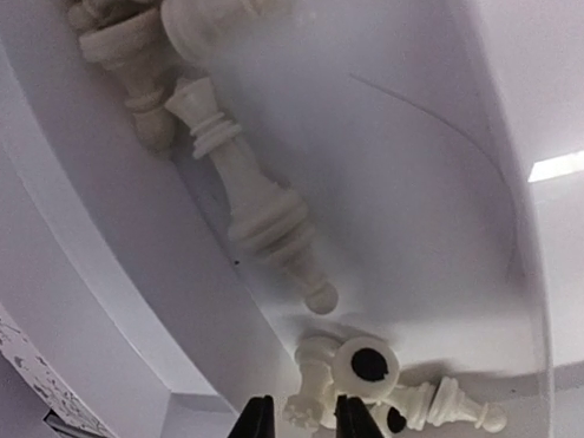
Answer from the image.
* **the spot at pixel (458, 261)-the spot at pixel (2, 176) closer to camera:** The spot at pixel (458, 261).
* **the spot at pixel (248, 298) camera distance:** 5 inches.
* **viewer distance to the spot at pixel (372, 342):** 4 inches.
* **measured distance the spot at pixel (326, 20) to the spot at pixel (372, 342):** 3 inches.
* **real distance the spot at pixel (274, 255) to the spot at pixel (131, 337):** 4 inches.
